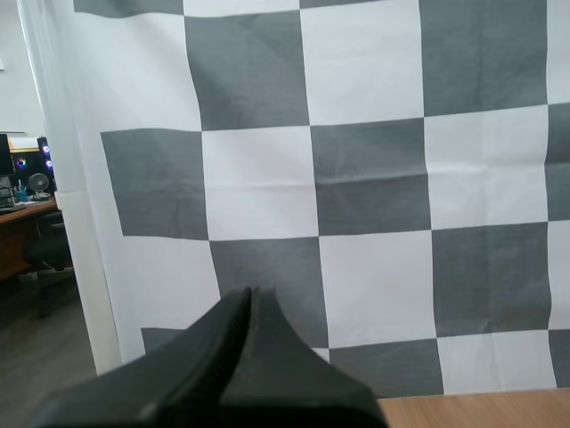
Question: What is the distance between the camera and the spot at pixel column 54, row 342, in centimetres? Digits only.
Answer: 210.2

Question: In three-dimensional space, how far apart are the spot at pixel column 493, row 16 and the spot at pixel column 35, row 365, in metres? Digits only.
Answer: 2.463

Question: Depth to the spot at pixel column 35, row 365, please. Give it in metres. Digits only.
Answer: 1.888

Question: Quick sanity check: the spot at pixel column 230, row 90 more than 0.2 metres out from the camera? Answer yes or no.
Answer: yes

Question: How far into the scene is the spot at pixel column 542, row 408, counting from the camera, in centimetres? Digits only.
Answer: 44.8

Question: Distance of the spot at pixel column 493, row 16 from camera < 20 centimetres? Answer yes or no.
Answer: no

